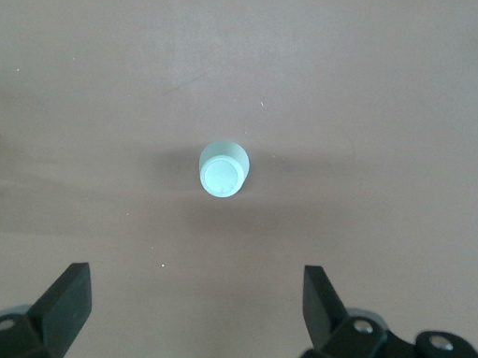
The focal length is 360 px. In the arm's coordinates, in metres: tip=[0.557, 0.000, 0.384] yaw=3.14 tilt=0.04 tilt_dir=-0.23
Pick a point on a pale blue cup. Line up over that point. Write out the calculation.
Pale blue cup: at (224, 159)
Spot straight below the gripper: (224, 163)
Offset right in the image ≈ -0.001 m
Offset up in the image ≈ 0.006 m
Image right, in the arm's axes = (cos(yaw), sin(yaw)) = (cos(3.14), sin(3.14)) = (-1.000, 0.002)
Image up, in the arm's axes = (-sin(yaw), cos(yaw)) = (-0.002, -1.000)
Move = offset right · image right + offset up · image up = -0.001 · (-1.000, 0.002) + 0.006 · (-0.002, -1.000) = (0.001, -0.006) m
Target = tip + move = (0.557, 0.000) + (0.001, -0.006) = (0.558, -0.006) m
Distance to move = √(0.001² + (-0.006)²) = 0.006 m
Lined up before moving (within 0.02 m)? 0.006 < 0.02, so yes
